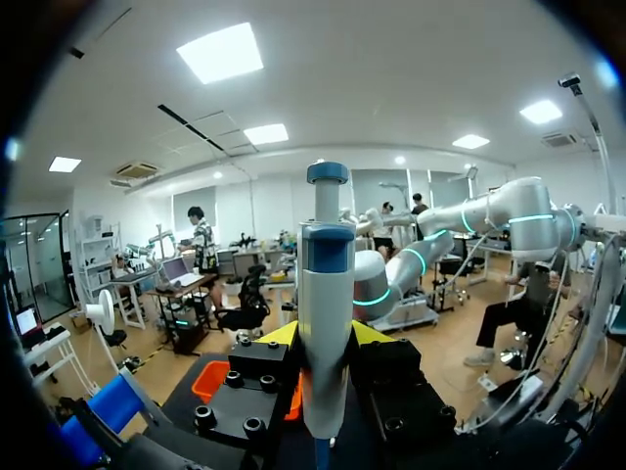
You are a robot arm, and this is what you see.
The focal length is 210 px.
Is point (x=170, y=150) less than 100 cm away from where the picture was taken? nope
Work out whether the pipette located at (x=324, y=283) or point (x=474, y=131) is the more distant one. point (x=474, y=131)
Is distance camera to point (x=439, y=151) smaller than 200 cm? nope
